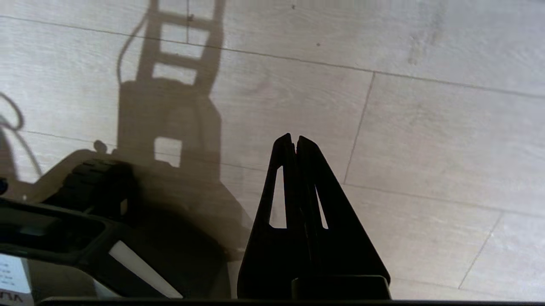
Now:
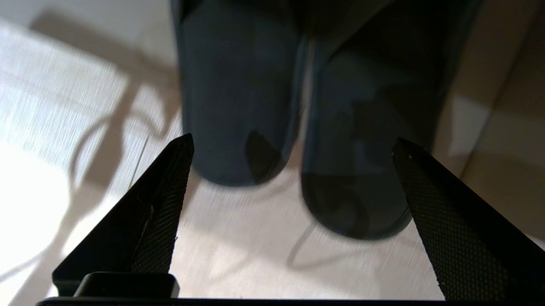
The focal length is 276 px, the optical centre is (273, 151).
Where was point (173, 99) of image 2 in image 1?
out of view
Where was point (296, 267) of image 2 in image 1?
out of view
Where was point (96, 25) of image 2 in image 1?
out of view
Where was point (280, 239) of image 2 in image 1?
out of view
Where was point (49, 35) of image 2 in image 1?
out of view
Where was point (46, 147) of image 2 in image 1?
out of view
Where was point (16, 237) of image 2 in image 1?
[129, 12]
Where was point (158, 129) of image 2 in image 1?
out of view
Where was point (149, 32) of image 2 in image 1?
out of view
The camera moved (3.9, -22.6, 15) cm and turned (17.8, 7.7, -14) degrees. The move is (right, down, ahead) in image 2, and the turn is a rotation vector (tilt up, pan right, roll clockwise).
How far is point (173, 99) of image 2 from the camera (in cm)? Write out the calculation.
In image 1: out of view, so can't triangulate
Depth ≈ 27.4 cm
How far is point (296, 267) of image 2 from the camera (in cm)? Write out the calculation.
In image 1: out of view, so can't triangulate
Depth ≈ 28.5 cm
